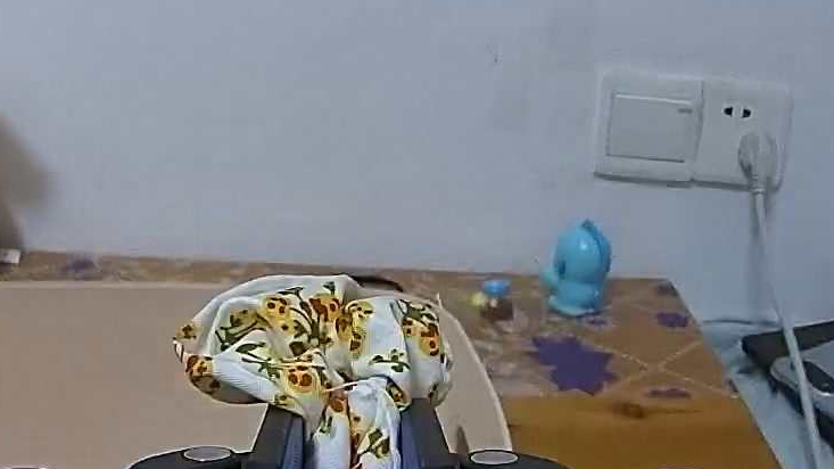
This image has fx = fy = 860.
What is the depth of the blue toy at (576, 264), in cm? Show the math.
Real size ≈ 7.3 cm
Edge pixels: (566, 314), (587, 219)
Size in the image = √((587 − 566)² + (314 − 219)²) = 97 px
Depth = focal length × real size ÷ size in the image = 860 × 7.3 ÷ 97 = 64.7 cm
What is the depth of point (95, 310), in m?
0.384
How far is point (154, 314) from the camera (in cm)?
38.6
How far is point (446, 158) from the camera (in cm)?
67.4
